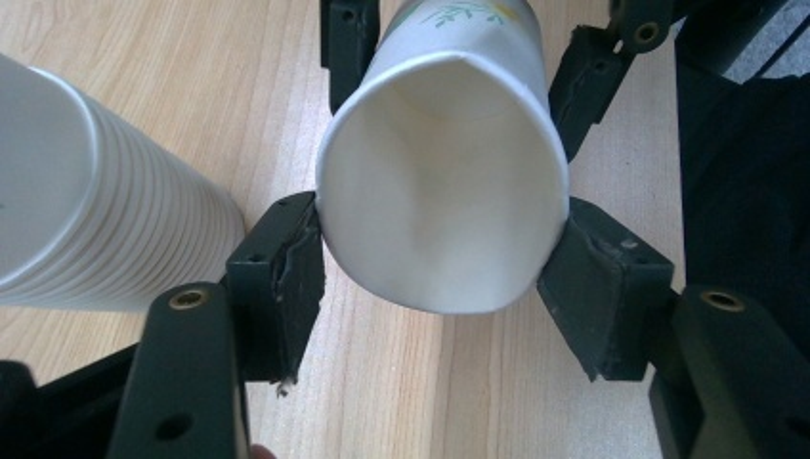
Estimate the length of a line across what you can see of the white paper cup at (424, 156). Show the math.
Real size ~ 5.1 cm
Edge pixels: (319, 156), (564, 156)
Size in the image = 564 - 319 = 245 px
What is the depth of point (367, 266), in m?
0.105
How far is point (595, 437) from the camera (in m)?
0.183
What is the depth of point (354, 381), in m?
0.194
